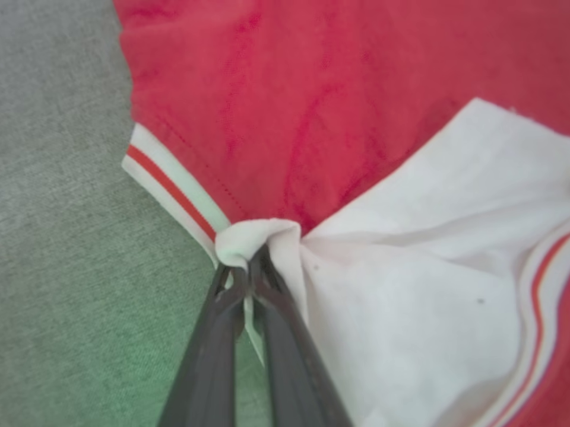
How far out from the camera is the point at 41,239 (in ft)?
0.332

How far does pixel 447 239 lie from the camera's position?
0.380ft

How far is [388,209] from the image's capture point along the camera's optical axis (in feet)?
0.364

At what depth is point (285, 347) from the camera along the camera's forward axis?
0.212ft

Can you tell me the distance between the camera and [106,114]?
0.358 feet

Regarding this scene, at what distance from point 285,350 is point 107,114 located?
0.362 feet

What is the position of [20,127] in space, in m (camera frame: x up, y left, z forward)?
(0.035, 0.108, 0.104)

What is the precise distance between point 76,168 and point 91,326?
62 millimetres

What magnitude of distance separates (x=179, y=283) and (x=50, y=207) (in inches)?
2.34

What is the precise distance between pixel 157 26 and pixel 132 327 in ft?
0.395

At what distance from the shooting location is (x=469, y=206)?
4.67 inches

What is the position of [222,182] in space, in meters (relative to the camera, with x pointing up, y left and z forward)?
(0.011, 0.023, 0.105)

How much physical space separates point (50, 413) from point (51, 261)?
0.057 meters

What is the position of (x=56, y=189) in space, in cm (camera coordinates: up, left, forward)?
(0.9, 9.0, 10.4)

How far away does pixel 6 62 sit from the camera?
0.105 meters

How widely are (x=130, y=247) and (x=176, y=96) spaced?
0.061 m

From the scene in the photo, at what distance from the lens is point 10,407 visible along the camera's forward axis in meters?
0.096

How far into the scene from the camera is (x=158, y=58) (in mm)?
108
